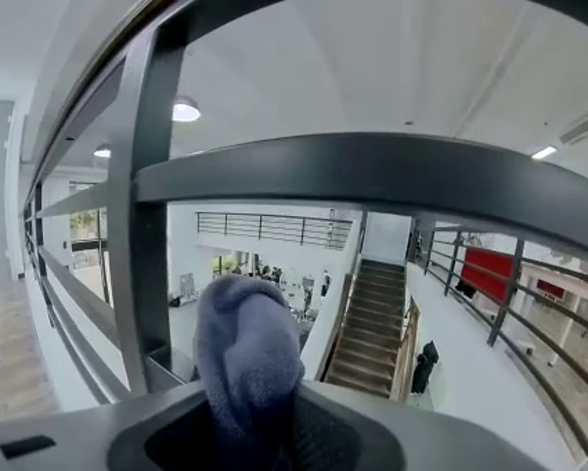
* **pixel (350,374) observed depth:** 11 feet
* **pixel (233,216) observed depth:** 25 feet
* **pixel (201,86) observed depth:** 12 feet
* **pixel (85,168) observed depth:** 13 feet
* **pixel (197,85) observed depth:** 12 feet
